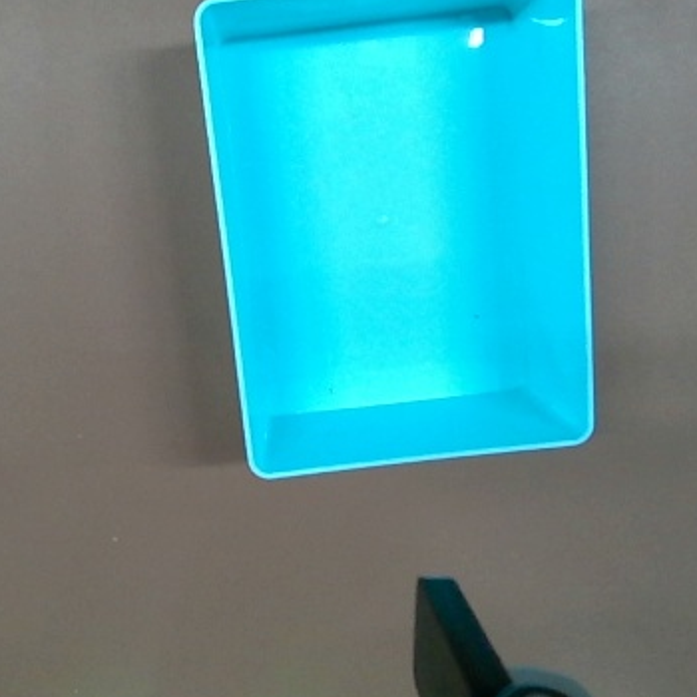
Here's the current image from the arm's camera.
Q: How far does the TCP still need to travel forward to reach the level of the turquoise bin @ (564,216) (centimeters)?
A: Something like 37.0 cm.
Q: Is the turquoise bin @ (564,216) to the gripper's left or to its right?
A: Should be right.
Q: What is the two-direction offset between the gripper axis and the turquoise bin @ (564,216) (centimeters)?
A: Go 23.0 cm to the right and 8.5 cm up.
